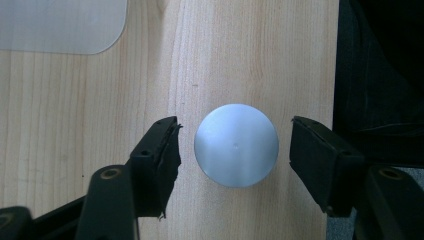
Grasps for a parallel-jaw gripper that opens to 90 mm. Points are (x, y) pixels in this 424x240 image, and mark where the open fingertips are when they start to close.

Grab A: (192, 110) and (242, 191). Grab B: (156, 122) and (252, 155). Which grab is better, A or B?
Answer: A

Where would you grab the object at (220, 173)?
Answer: [[185, 155], [284, 126]]

